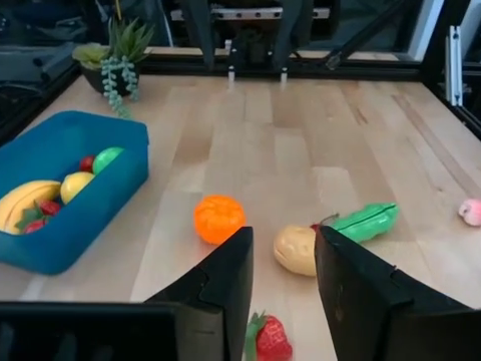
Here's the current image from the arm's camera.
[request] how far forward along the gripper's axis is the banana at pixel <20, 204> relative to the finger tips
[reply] 20 cm more.
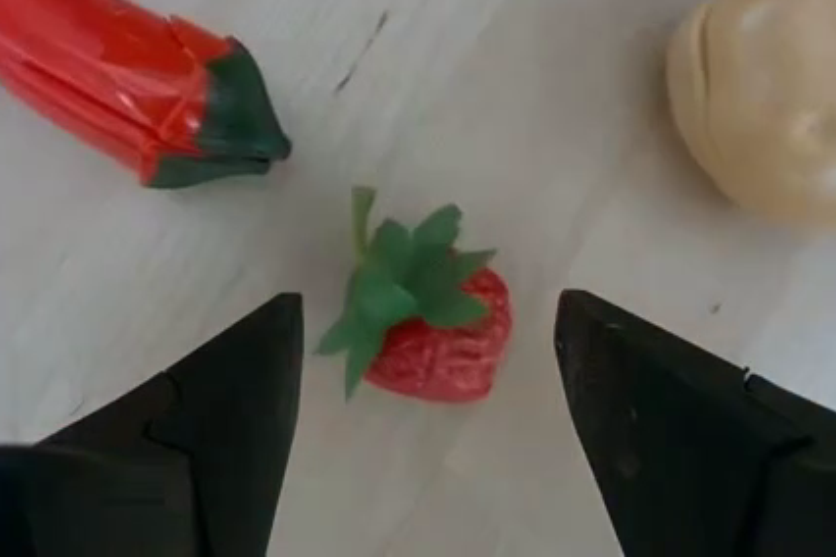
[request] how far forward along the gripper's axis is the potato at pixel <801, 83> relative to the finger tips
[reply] 2 cm more.
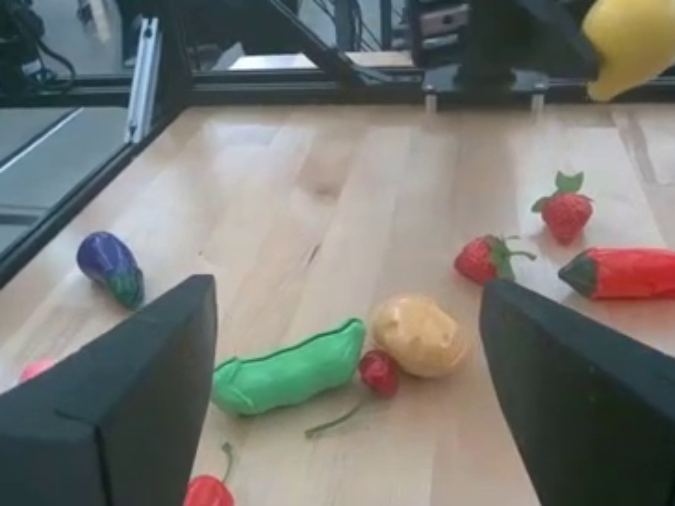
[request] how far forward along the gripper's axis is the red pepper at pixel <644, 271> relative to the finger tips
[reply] 23 cm more.
